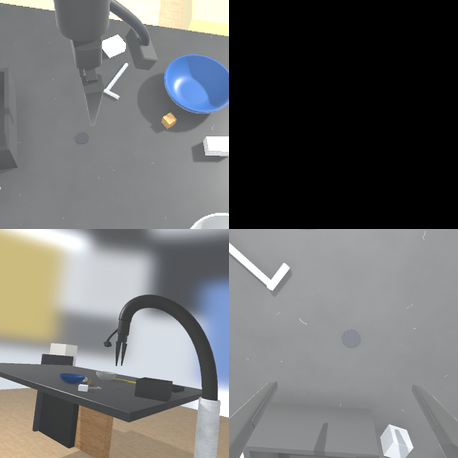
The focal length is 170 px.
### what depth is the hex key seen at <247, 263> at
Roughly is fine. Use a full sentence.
The camera's distance to the hex key seen at <247, 263> comes out to 0.19 meters.

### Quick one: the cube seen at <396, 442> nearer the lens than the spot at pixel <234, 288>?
no

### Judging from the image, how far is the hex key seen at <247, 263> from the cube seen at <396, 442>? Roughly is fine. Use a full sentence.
The estimated distance from the cube seen at <396, 442> to the hex key seen at <247, 263> is 0.31 meters.

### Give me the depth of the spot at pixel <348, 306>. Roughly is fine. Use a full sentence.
By my estimate, the spot at pixel <348, 306> is 0.21 meters from the camera.

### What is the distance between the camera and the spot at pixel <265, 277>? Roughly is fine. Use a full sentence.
The image puts the spot at pixel <265, 277> at a depth of 0.19 meters.

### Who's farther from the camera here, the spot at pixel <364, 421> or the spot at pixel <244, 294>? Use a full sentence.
Comparing how far the spot at pixel <364, 421> and the spot at pixel <244, 294> are from the camera, the farther is the spot at pixel <364, 421>.

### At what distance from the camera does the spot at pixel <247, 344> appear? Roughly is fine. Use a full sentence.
The spot at pixel <247, 344> is at a depth of 0.23 meters.

